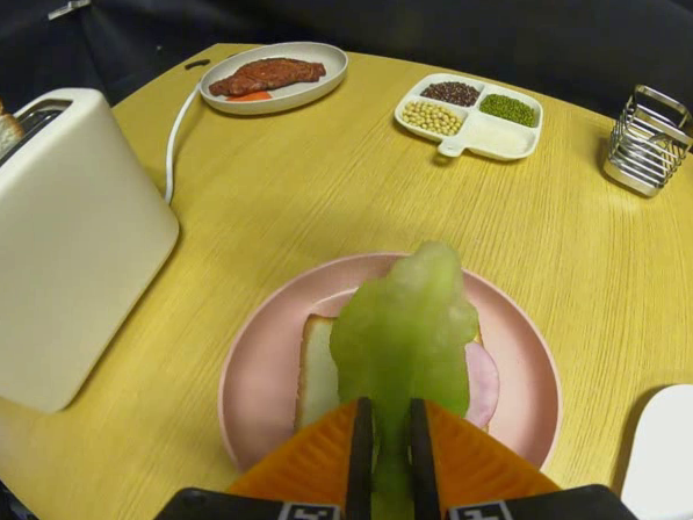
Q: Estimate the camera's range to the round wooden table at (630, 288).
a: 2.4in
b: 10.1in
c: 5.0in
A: b: 10.1in
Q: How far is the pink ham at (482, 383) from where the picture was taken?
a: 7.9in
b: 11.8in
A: a: 7.9in
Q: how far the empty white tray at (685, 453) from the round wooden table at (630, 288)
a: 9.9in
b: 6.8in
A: b: 6.8in
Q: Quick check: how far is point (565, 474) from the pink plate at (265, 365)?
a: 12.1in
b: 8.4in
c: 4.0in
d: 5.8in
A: b: 8.4in
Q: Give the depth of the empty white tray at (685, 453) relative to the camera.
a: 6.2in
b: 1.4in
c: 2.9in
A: a: 6.2in
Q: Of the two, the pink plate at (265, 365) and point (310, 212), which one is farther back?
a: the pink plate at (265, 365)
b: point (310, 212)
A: b: point (310, 212)
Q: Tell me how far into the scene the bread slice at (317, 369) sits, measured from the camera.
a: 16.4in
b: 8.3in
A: b: 8.3in
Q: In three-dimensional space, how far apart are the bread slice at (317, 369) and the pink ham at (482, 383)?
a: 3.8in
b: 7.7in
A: a: 3.8in
